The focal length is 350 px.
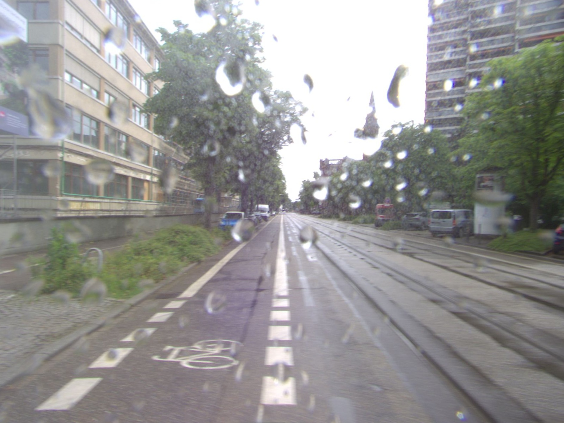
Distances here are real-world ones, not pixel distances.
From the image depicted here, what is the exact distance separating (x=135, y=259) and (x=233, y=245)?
279 inches

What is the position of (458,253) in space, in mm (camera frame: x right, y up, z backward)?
(7041, -1625, -14035)

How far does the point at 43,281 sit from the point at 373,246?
43.6 feet

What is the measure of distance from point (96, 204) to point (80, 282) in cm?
2721

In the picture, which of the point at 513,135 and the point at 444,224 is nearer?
the point at 513,135

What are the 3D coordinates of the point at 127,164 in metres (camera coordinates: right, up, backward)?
(-16.20, 4.74, -35.70)

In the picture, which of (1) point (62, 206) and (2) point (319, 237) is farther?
(1) point (62, 206)

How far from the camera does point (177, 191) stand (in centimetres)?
5110

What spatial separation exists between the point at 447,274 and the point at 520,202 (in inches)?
778

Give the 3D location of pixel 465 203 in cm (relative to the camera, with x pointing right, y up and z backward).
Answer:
(2250, 91, -4338)

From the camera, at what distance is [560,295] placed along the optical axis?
6777 mm

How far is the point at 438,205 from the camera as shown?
1752 inches

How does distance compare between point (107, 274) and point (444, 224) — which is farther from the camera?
point (444, 224)

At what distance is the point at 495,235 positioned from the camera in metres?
21.0

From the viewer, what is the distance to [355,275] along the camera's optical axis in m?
8.23

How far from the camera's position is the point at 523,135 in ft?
61.1

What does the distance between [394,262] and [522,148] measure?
37.2ft

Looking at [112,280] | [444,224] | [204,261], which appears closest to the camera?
[112,280]

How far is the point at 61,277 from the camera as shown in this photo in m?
6.06

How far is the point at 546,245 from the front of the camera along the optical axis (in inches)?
643

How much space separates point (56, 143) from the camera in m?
24.9

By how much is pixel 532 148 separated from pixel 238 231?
54.6ft

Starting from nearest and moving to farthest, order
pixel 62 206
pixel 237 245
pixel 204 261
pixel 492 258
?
pixel 204 261
pixel 492 258
pixel 237 245
pixel 62 206
